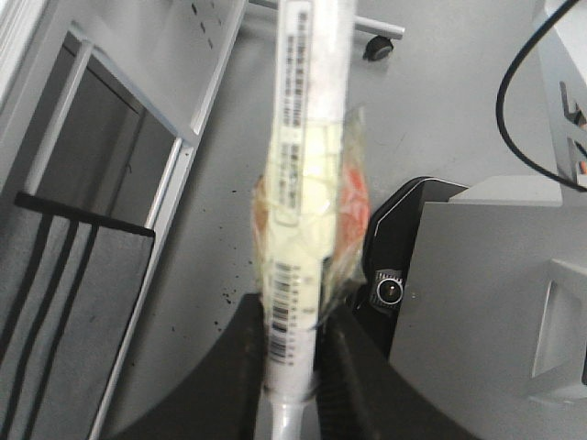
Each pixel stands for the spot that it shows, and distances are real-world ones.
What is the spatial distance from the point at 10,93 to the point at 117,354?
0.443m

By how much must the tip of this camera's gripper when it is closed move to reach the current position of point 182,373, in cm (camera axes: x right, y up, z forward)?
(-24.6, -34.9, 89.5)

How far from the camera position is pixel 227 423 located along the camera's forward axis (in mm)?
64

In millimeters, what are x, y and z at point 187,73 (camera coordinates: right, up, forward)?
(-141, 169, 600)

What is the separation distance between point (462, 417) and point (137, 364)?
72.1cm

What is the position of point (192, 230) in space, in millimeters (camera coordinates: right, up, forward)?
(-240, -68, 1065)

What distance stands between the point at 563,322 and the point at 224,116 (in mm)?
860

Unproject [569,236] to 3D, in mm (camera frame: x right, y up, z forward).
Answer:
(292, -36, 485)

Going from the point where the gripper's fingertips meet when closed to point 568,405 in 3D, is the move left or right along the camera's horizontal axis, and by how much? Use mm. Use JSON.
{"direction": "right", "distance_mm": 255}

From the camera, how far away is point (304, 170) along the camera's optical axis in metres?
0.091

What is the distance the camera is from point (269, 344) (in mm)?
104

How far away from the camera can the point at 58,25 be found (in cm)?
31.5

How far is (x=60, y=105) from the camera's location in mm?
375

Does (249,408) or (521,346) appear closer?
(249,408)

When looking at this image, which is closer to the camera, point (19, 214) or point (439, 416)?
point (439, 416)

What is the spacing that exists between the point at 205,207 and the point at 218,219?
0.043m

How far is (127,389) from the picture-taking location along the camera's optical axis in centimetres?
100.9

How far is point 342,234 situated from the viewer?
10.6cm

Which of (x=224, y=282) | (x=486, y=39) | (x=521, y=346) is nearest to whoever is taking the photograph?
(x=521, y=346)

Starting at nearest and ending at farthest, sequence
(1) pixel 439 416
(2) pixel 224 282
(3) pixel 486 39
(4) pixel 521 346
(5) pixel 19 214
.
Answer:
(1) pixel 439 416 < (5) pixel 19 214 < (4) pixel 521 346 < (2) pixel 224 282 < (3) pixel 486 39

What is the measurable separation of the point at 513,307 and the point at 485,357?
75 millimetres

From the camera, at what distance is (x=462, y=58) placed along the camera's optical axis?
110.6 cm

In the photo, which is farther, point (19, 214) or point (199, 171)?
point (199, 171)

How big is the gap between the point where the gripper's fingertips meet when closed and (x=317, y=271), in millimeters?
26

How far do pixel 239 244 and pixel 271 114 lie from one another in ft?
1.069

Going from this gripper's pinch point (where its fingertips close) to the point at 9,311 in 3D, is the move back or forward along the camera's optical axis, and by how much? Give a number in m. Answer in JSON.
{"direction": "forward", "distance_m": 0.256}

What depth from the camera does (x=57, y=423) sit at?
1.644ft
